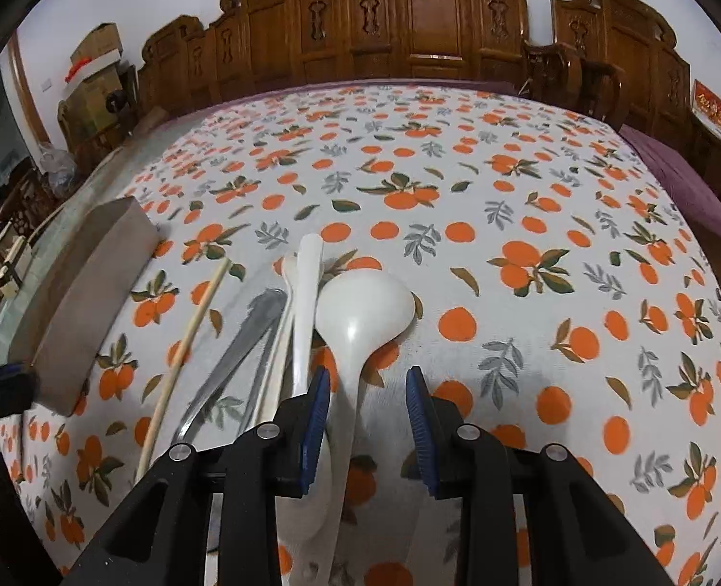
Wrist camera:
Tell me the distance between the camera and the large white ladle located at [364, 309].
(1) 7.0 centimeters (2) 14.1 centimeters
2
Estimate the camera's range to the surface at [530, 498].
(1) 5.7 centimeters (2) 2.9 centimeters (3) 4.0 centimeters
1
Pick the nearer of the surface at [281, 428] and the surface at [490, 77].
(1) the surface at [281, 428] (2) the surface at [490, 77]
1
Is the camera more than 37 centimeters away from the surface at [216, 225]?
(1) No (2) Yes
1
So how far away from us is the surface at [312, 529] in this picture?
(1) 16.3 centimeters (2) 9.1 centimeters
2
